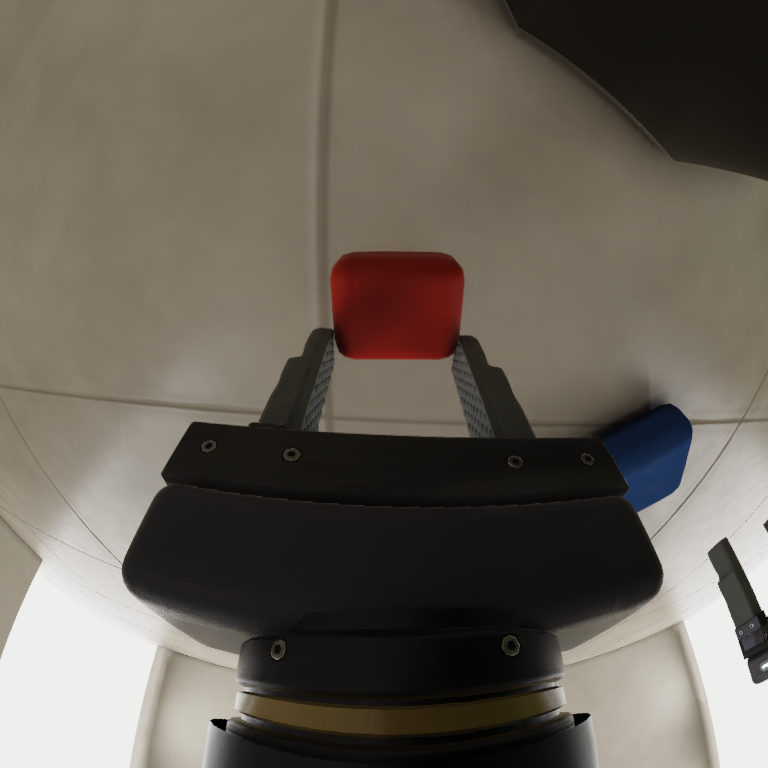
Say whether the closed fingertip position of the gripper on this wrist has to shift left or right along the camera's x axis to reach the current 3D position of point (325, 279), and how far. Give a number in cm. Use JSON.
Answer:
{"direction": "left", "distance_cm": 4.6}

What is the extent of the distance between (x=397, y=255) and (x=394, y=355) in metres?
0.04

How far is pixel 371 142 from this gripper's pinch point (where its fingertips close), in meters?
0.14

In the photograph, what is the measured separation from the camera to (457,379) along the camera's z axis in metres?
0.15

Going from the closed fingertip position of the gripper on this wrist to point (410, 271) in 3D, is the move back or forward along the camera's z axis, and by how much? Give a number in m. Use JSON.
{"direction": "back", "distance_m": 0.030}

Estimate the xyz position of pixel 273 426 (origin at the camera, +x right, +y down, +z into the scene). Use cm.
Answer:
(-3.1, 1.2, 9.2)

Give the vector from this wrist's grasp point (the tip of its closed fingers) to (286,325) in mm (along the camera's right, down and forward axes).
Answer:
(-80, -28, 86)

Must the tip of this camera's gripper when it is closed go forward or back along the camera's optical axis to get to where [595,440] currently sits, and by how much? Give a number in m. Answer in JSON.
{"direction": "back", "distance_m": 0.085}

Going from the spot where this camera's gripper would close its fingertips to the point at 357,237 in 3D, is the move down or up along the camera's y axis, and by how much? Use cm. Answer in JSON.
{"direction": "up", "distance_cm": 8.2}

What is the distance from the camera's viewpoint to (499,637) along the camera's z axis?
35 mm

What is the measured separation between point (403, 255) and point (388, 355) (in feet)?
0.15

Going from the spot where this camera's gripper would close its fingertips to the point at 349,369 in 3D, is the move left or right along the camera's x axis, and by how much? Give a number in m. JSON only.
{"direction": "left", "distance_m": 0.033}

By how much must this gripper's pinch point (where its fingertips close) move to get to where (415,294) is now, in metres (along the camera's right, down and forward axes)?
(0.008, -0.020, -0.026)

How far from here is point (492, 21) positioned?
11.9 centimetres

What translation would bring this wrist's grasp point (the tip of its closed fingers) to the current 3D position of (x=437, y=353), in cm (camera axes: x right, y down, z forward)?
(2.0, 0.3, -1.0)

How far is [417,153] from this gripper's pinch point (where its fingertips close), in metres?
0.13

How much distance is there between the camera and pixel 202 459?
0.07 meters

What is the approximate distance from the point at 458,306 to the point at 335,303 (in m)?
0.05

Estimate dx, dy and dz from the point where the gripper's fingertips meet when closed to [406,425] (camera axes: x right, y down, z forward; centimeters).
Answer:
(1.5, 5.4, 13.9)

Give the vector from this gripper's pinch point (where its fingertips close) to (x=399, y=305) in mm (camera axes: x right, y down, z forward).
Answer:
(2, -16, -23)
